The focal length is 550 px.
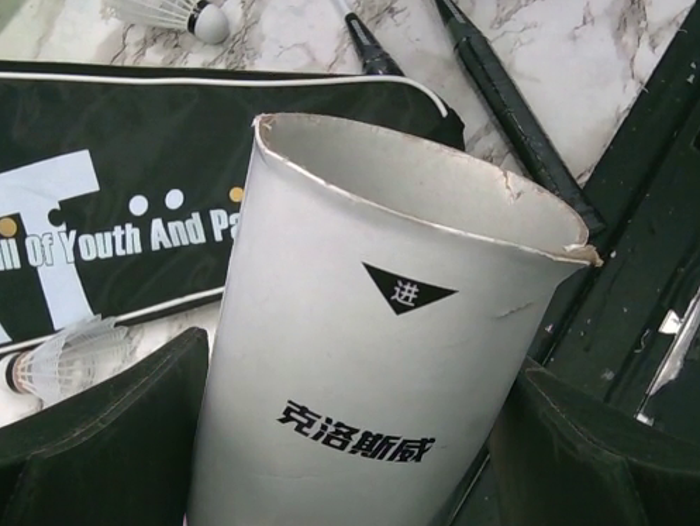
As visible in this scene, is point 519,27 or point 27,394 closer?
point 27,394

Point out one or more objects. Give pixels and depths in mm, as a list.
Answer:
- white card tube [385,298]: 84 mm

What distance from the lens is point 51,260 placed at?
1.133 feet

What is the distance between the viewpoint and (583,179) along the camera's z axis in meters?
0.364

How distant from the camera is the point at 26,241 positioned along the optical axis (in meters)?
0.347

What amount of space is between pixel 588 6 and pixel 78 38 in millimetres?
387

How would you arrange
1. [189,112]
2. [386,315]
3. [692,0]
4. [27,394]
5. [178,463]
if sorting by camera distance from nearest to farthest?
[386,315] → [178,463] → [189,112] → [27,394] → [692,0]

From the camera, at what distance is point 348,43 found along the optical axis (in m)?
0.410

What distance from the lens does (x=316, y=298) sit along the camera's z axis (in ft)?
0.285

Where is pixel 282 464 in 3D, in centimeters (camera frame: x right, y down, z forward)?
(-1.2, 3.5, 9.4)

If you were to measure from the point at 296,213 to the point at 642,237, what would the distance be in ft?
1.091

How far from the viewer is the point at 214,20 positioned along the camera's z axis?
0.401m

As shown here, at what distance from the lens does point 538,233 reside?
0.111 meters

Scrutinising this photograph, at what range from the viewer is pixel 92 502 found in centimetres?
8.4

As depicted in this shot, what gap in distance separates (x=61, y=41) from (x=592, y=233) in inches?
16.31

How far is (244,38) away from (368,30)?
3.78 inches

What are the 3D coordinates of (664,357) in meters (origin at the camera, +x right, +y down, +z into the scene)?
(0.194, 0.058, 0.329)

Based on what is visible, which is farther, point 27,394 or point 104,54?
point 104,54
